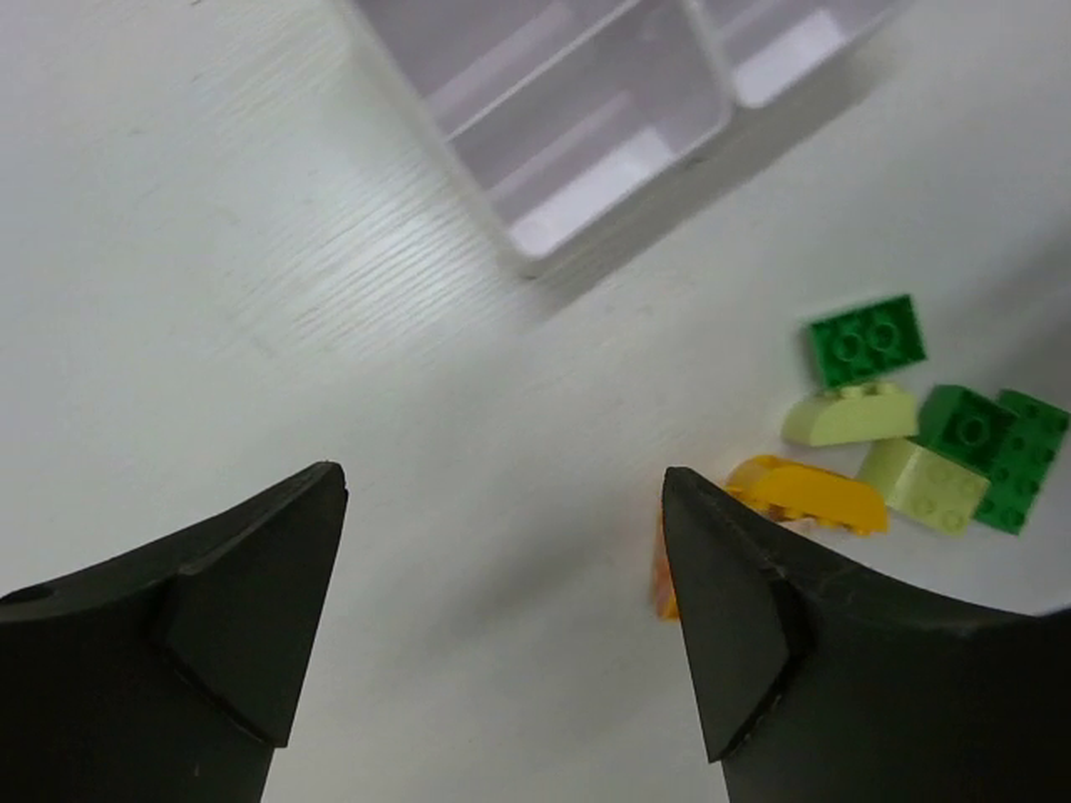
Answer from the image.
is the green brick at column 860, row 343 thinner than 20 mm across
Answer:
No.
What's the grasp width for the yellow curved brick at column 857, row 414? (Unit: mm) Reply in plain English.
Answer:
Looks like 24 mm.
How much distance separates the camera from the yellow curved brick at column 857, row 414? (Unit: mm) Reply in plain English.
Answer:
Around 283 mm.
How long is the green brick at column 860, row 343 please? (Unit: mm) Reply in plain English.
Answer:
About 48 mm, I think.
